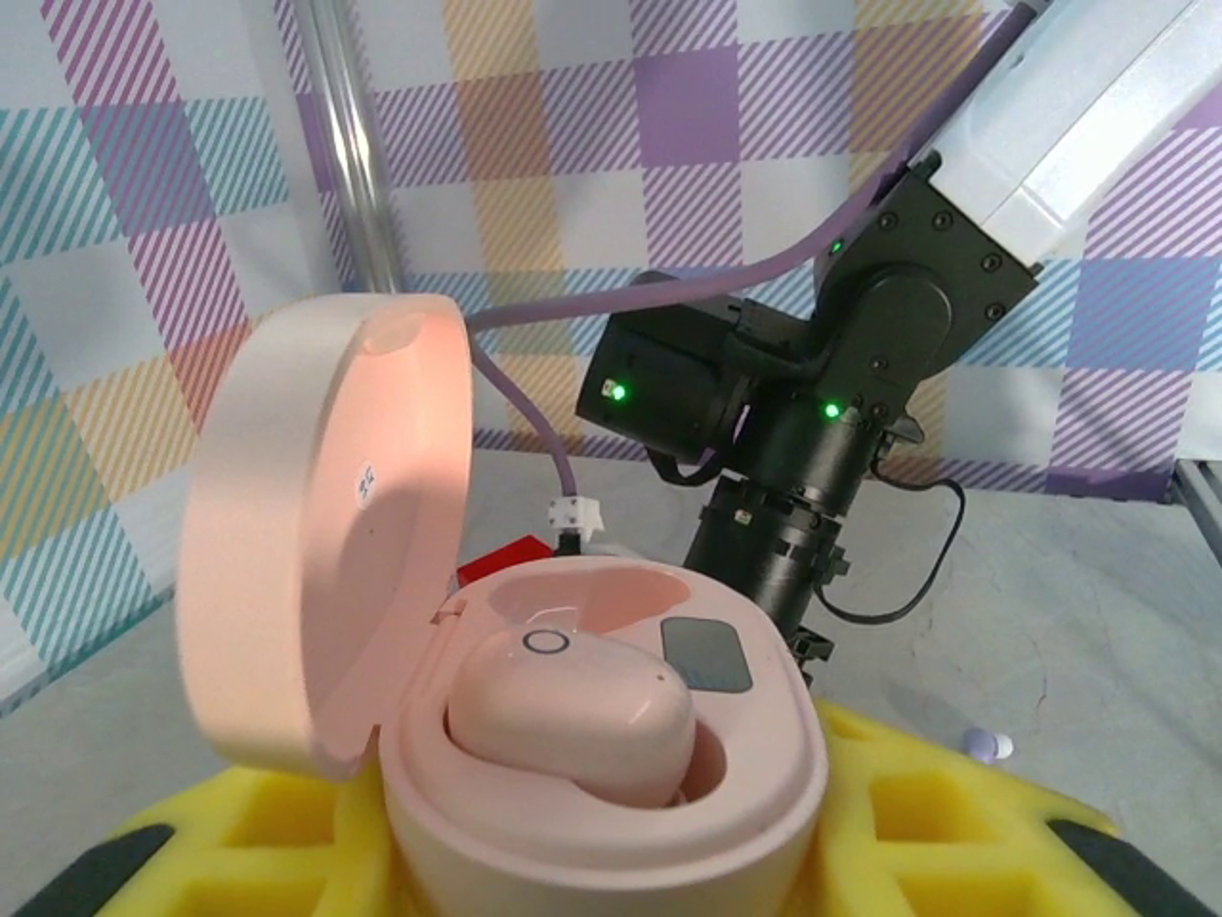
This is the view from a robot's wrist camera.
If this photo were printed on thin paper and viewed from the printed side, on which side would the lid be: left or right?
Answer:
left
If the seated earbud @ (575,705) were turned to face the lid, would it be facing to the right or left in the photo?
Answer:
left
